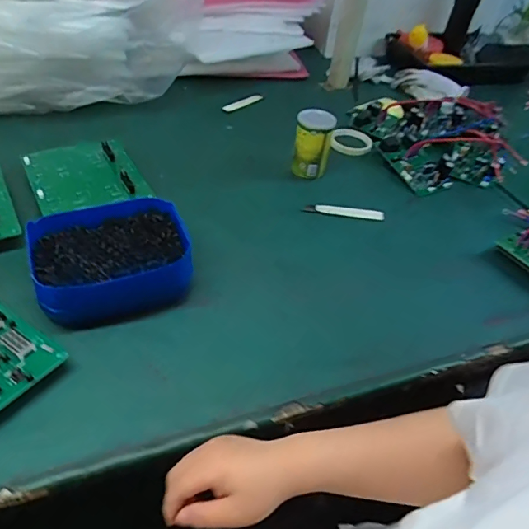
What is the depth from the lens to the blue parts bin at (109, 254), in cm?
60.3
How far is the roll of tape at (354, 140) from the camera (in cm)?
96.1
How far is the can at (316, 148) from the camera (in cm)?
83.1
